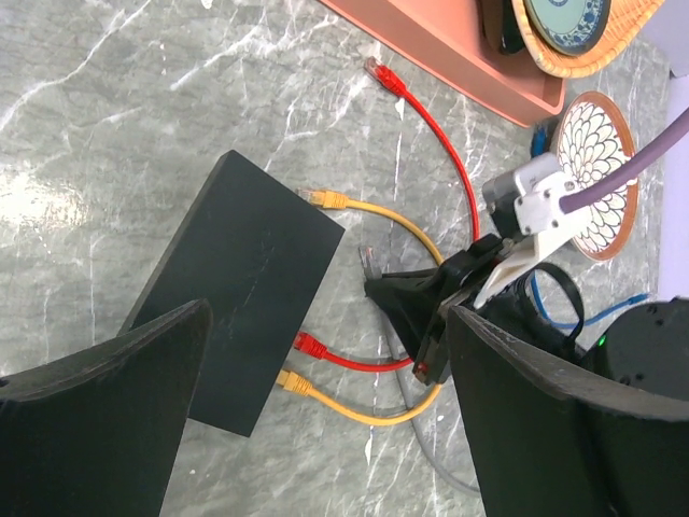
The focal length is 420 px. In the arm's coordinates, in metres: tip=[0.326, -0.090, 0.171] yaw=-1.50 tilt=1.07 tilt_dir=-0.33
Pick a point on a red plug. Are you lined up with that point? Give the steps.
Red plug: pixel (310, 345)
Spot straight below the gripper: (197, 296)
Gap right in the image ≈ 0.078 m
Gap up in the image ≈ -0.036 m
Image right, in the arm's axes = (cos(yaw), sin(yaw)) = (cos(-1.50), sin(-1.50)) = (0.071, -0.997)
Image up, in the arm's axes = (-sin(yaw), cos(yaw)) = (0.997, 0.071)
Move = gap right × image right + gap up × image up = 0.078 × (0.071, -0.997) + (-0.036) × (0.997, 0.071) = (-0.030, -0.080) m
Target = tip + move = (0.326, -0.090) + (-0.030, -0.080) = (0.296, -0.170) m
Length of the move = √((-0.030)² + (-0.080)²) = 0.085 m
Lined up (within 0.02 m)? 0.085 ≥ 0.02, so no
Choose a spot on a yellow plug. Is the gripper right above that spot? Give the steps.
Yellow plug: pixel (289, 379)
Spot straight below the gripper: (197, 296)
Gap right in the image ≈ 0.061 m
Gap up in the image ≈ -0.058 m
Image right, in the arm's axes = (cos(yaw), sin(yaw)) = (cos(-1.50), sin(-1.50)) = (0.071, -0.997)
Image up, in the arm's axes = (-sin(yaw), cos(yaw)) = (0.997, 0.071)
Move = gap right × image right + gap up × image up = 0.061 × (0.071, -0.997) + (-0.058) × (0.997, 0.071) = (-0.053, -0.065) m
Target = tip + move = (0.326, -0.090) + (-0.053, -0.065) = (0.273, -0.155) m
Length of the move = √((-0.053)² + (-0.065)²) = 0.084 m
Lined up (within 0.02 m)? 0.084 ≥ 0.02, so no
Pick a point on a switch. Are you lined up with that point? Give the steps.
Switch: pixel (242, 291)
Spot straight below the gripper: (197, 296)
Gap right in the image ≈ 0.021 m
Gap up in the image ≈ 0.004 m
Image right, in the arm's axes = (cos(yaw), sin(yaw)) = (cos(-1.50), sin(-1.50)) = (0.071, -0.997)
Image up, in the arm's axes = (-sin(yaw), cos(yaw)) = (0.997, 0.071)
Move = gap right × image right + gap up × image up = 0.021 × (0.071, -0.997) + 0.004 × (0.997, 0.071) = (0.005, -0.021) m
Target = tip + move = (0.326, -0.090) + (0.005, -0.021) = (0.331, -0.111) m
Length of the move = √(0.005² + (-0.021)²) = 0.022 m
Lined up (within 0.02 m)? 0.022 ≥ 0.02, so no
